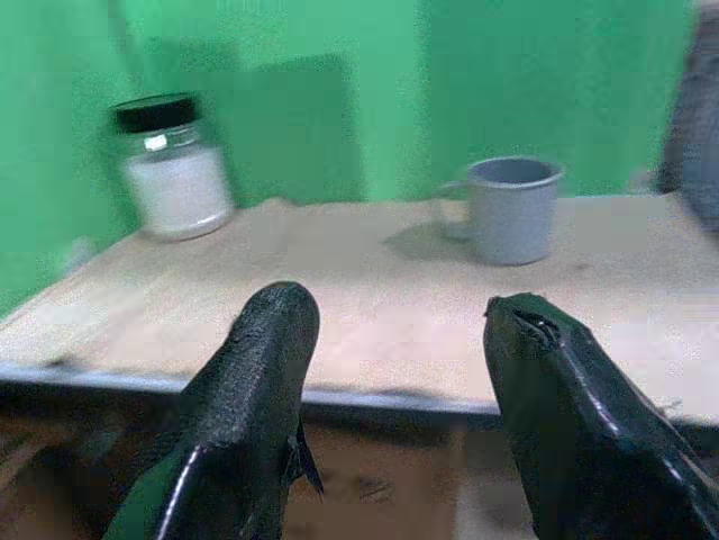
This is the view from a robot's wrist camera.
Input: Out of the spot at column 267, row 523 and the spot at column 652, row 123, which is closer in?
Output: the spot at column 267, row 523
Input: Which of these two is further from the camera: the spot at column 504, row 299, the spot at column 537, row 173?
Output: the spot at column 537, row 173
Input: What's the length of the vector from the spot at column 504, row 299 to the spot at column 303, row 307 in centimetres?
Output: 4.1 cm
Input: Camera-to-spot at column 303, row 307 range in centimetres?
Output: 9.4 cm
Input: Is the spot at column 352, row 189 farther from the camera than the spot at column 503, row 273, or is it the other way around?
Output: the spot at column 352, row 189
